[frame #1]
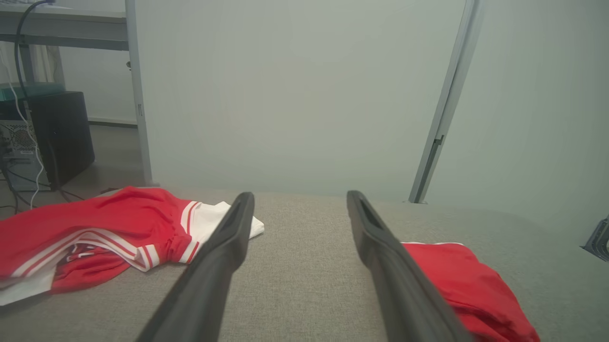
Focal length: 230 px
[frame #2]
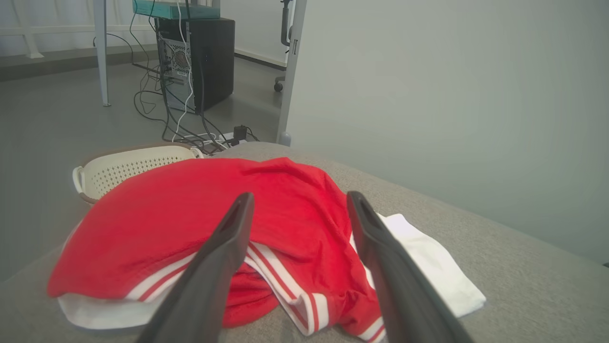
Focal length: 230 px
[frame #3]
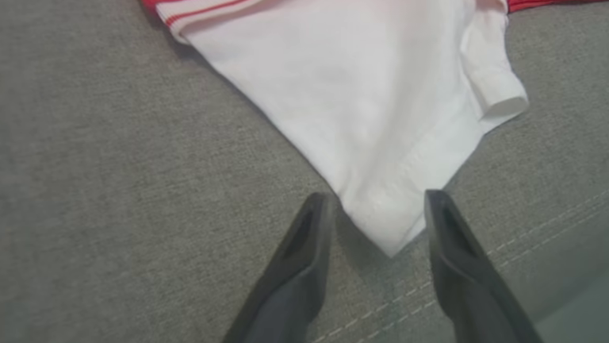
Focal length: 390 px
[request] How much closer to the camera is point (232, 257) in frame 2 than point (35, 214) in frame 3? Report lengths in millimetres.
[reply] 47 mm.
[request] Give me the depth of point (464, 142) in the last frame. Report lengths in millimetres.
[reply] 153 mm.
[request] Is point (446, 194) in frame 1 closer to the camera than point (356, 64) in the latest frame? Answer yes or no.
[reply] No.
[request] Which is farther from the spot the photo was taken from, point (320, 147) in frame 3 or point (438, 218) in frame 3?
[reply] Point (320, 147) in frame 3.
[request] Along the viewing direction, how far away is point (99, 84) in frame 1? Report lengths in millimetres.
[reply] 2276 mm.
